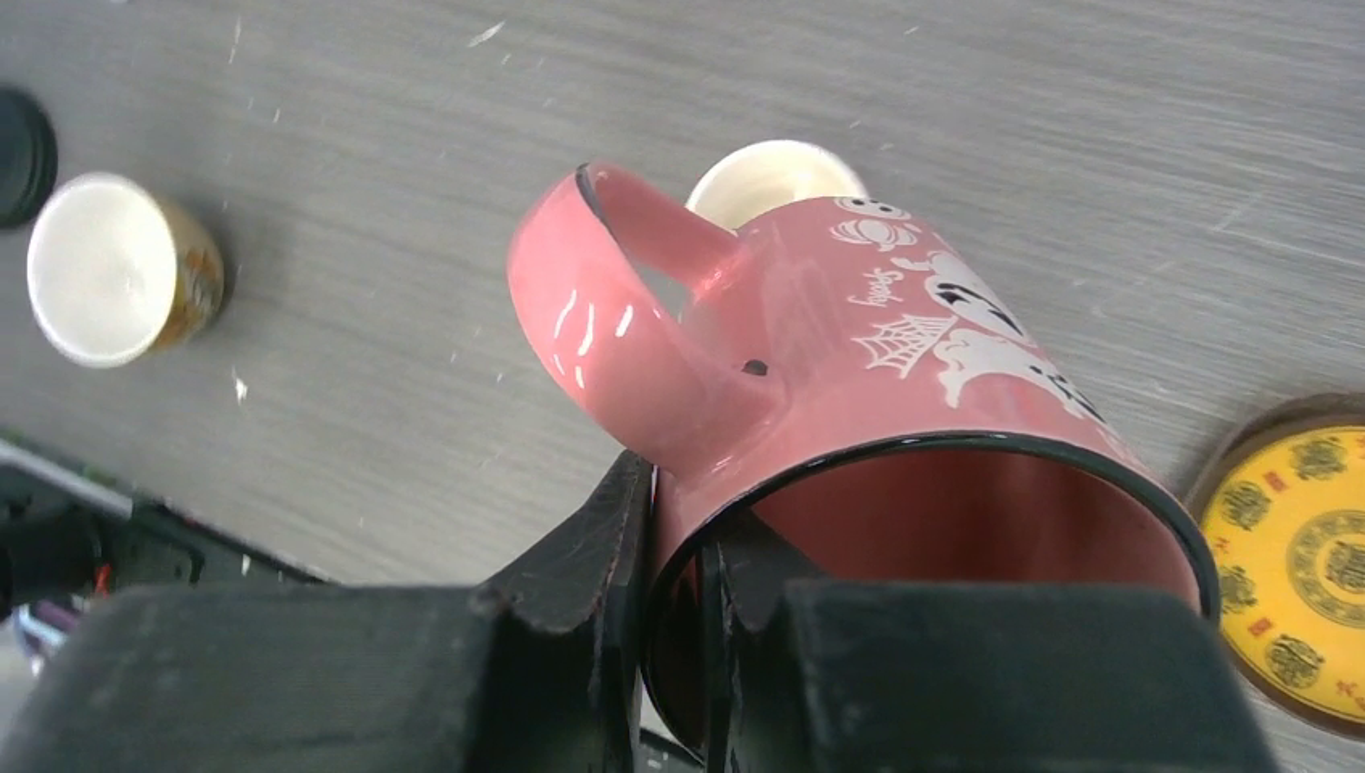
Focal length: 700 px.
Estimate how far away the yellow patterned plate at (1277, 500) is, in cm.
33.3
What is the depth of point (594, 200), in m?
0.104
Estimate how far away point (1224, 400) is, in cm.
35.4
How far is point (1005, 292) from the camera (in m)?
0.374
